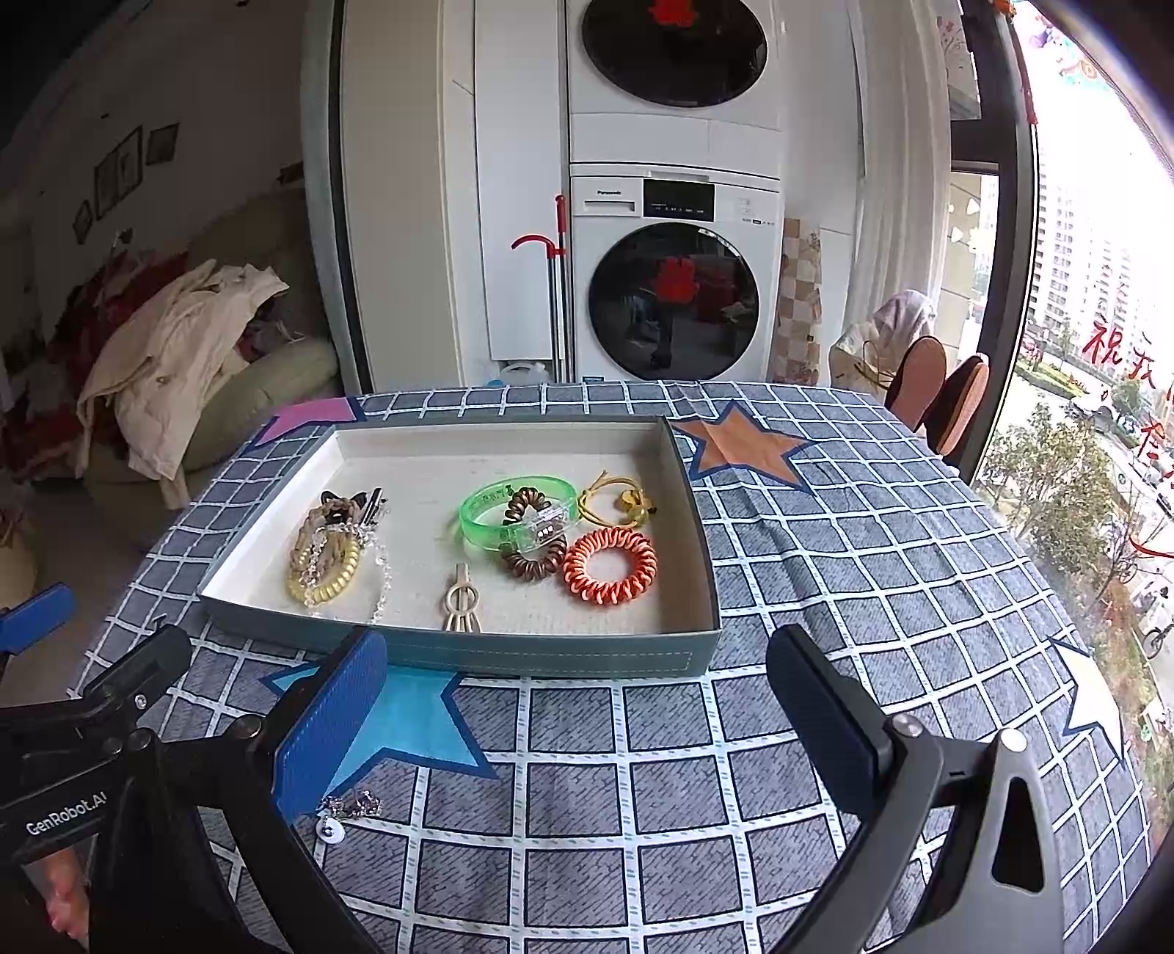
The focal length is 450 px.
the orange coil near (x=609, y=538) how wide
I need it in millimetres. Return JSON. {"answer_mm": 52}
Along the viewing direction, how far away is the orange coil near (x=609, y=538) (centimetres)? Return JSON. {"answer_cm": 27.0}
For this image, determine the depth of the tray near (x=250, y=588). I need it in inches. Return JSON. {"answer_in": 9.6}
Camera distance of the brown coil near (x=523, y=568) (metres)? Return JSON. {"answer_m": 0.255}
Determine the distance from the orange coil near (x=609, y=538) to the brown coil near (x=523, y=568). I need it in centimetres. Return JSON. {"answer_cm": 5.5}
